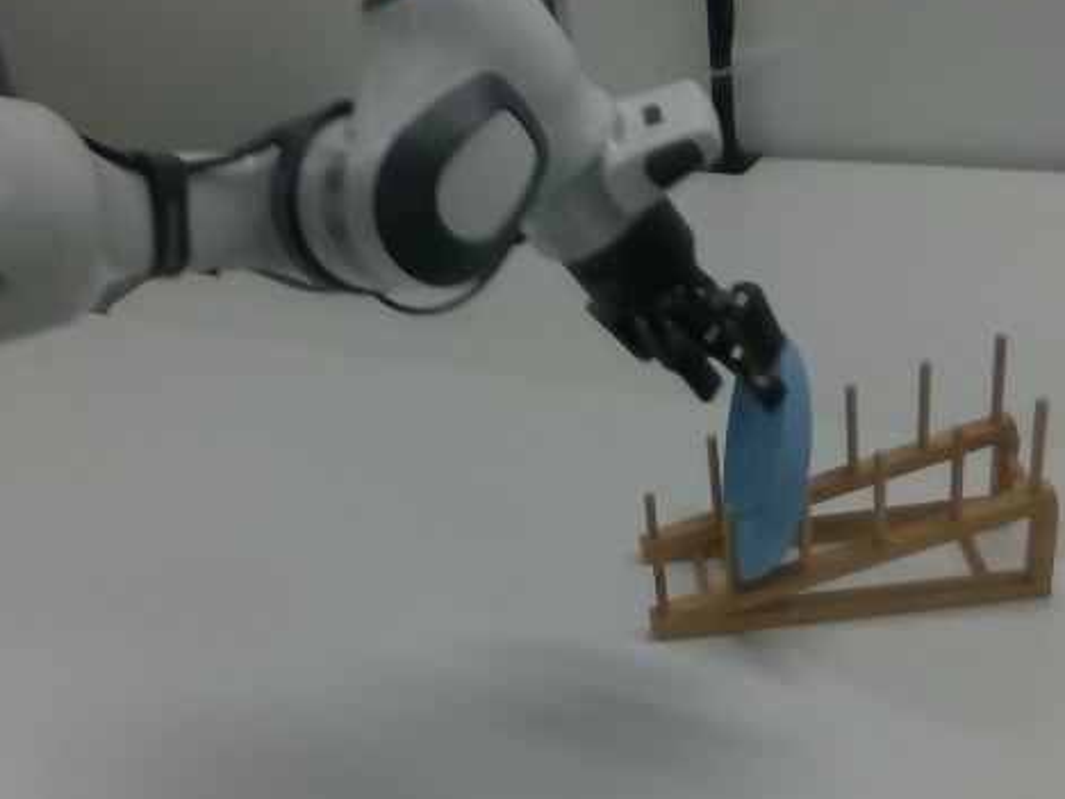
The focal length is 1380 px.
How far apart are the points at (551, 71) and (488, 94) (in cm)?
5.0
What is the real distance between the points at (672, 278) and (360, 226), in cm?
20.9
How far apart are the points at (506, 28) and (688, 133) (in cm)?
11.8
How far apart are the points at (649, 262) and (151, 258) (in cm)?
28.2
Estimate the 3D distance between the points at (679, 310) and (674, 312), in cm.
0.3
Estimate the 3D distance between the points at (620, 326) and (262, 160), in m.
0.27
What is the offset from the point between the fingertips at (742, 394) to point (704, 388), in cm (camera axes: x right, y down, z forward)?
-2.4, -0.5, 1.5
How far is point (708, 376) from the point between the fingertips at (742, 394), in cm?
3.0
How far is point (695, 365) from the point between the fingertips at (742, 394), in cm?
3.8
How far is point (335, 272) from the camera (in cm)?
75.1
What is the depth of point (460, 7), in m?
0.70
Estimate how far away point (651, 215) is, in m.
0.80
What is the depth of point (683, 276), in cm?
82.2
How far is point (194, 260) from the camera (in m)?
0.74
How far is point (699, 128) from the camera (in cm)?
76.0
